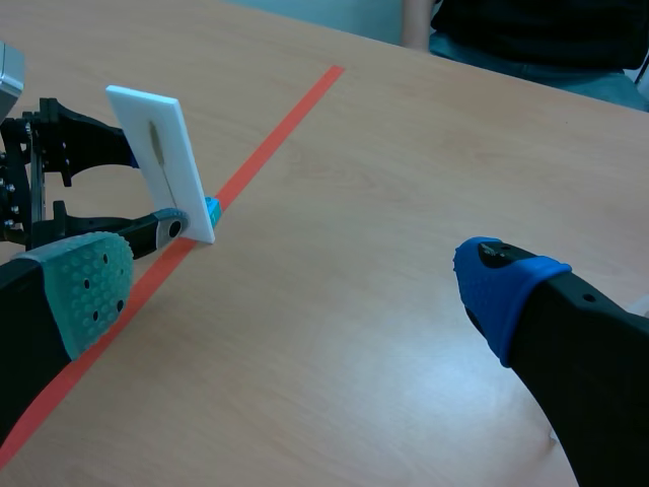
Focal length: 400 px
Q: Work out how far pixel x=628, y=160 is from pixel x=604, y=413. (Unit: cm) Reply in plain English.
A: Straight-line distance, pixel x=628, y=160 to pixel x=604, y=413: 50.1 cm.
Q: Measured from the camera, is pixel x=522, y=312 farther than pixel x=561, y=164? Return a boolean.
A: false
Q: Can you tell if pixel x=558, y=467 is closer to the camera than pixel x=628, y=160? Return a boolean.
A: true
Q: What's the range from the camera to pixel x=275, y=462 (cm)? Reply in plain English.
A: The scene depth at pixel x=275, y=462 is 26.4 cm.
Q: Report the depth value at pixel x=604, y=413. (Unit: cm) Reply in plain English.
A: Pixel x=604, y=413 is at a depth of 7.1 cm.
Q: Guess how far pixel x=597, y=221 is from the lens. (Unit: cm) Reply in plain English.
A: The camera sees pixel x=597, y=221 at a depth of 39.9 cm.
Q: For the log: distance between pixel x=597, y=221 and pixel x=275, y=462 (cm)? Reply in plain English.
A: The 3D distance between pixel x=597, y=221 and pixel x=275, y=462 comes to 37.7 cm.
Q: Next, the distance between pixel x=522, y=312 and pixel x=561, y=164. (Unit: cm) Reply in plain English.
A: The segment joining pixel x=522, y=312 and pixel x=561, y=164 has a length of 42.8 cm.
